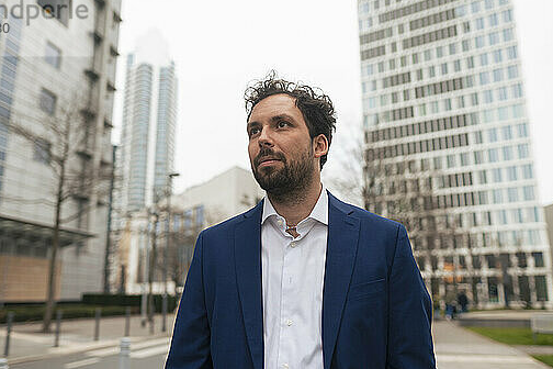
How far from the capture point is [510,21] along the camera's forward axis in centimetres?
6099

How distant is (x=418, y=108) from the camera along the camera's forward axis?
66160 millimetres

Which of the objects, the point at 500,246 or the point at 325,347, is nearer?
the point at 325,347

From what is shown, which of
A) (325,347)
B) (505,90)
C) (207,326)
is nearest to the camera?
(325,347)

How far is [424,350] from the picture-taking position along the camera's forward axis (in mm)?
1341

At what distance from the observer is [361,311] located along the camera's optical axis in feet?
4.40

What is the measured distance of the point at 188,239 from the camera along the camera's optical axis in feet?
105

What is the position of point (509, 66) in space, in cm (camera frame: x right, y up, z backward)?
(3421, 1729, -6096)

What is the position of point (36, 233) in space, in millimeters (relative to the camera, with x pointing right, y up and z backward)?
(-7969, -1624, -12861)

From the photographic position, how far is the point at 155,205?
21.1 meters

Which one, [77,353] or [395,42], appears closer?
[77,353]

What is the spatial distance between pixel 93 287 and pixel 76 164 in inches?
678

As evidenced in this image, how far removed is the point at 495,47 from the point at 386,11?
17.2 meters

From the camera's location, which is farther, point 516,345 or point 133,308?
point 133,308

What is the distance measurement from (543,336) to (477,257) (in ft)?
105

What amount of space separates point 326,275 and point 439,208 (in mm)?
22924

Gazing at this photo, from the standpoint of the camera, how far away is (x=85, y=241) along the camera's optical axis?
26.2 m

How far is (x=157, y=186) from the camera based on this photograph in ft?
68.4

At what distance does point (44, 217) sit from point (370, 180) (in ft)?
40.3

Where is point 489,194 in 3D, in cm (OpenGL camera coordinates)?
(3135, -159, -6035)

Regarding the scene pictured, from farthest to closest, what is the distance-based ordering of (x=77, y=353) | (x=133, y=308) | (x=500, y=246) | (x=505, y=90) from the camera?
(x=505, y=90), (x=500, y=246), (x=133, y=308), (x=77, y=353)

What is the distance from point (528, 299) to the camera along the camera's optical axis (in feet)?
131

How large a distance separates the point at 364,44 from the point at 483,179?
2733 cm
